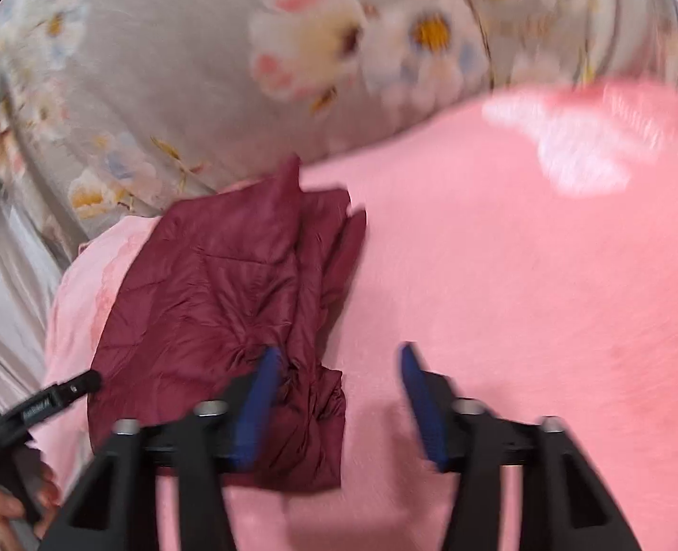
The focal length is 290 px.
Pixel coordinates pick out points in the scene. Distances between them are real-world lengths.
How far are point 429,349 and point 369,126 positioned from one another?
1.269ft

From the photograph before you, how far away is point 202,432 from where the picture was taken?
0.207 ft

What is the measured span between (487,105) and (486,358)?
1.404 feet

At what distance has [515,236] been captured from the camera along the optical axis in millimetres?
193

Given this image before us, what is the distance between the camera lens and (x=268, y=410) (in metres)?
0.087

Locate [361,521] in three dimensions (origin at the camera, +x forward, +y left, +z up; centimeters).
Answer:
(10.4, -1.1, -11.8)

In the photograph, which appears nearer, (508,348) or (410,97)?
(508,348)

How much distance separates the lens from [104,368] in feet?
0.586

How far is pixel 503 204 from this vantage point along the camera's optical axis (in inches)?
8.69

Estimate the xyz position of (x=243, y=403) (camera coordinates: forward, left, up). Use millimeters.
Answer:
(80, 29, -38)

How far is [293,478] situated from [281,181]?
0.572ft

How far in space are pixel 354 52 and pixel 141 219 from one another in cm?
55.6

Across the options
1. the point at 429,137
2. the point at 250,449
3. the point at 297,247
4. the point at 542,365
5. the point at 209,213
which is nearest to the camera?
the point at 250,449

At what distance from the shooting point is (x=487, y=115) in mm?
360

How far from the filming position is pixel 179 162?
45.7cm

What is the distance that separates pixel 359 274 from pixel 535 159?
0.761 feet

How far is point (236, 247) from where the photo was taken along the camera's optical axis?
0.561 feet

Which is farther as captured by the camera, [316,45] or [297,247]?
[316,45]

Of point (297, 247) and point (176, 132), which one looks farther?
point (176, 132)

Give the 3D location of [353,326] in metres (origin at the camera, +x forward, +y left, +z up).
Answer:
(0.204, -0.010, -0.036)

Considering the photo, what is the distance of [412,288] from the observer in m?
0.206

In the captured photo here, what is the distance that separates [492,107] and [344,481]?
505 millimetres

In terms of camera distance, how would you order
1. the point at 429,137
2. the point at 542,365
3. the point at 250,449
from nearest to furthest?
the point at 250,449 → the point at 542,365 → the point at 429,137
